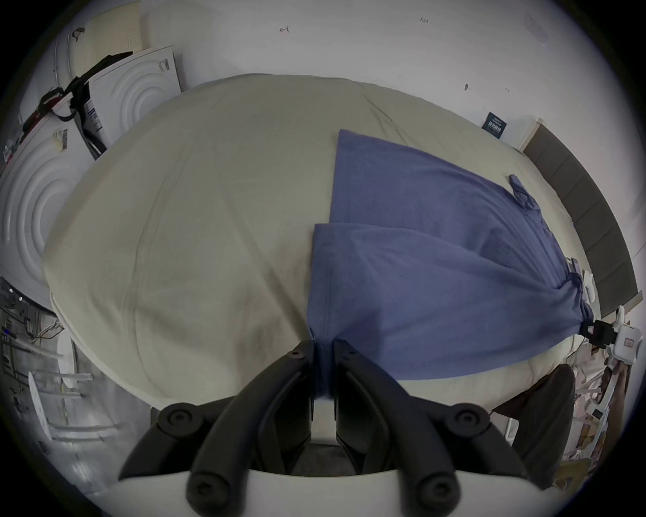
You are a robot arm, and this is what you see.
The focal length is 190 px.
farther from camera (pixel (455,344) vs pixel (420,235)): pixel (420,235)
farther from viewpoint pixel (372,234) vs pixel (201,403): pixel (372,234)
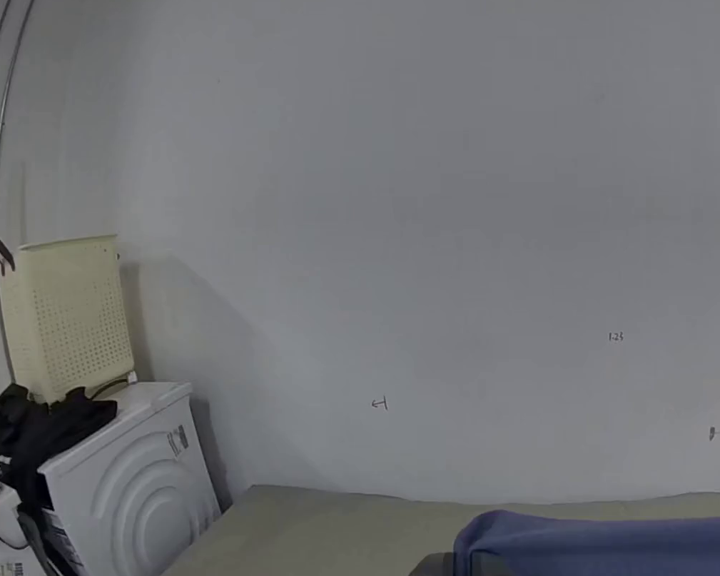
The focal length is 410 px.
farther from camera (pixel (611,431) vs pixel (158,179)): pixel (158,179)
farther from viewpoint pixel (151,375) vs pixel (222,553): pixel (151,375)
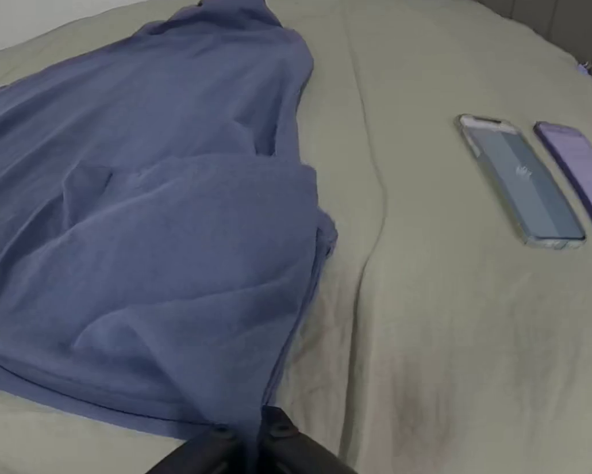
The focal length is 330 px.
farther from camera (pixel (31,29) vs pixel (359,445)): pixel (31,29)
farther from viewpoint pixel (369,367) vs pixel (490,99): pixel (490,99)
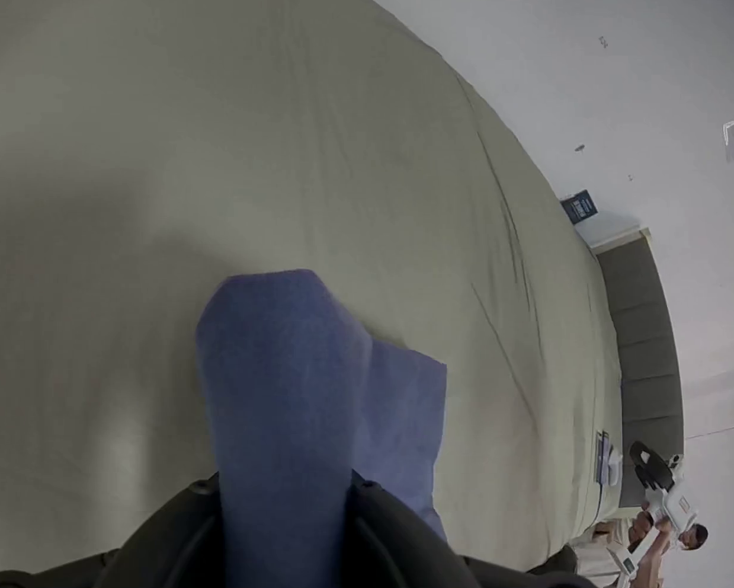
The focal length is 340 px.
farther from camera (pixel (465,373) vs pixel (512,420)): pixel (512,420)
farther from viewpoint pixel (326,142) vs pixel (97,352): pixel (326,142)
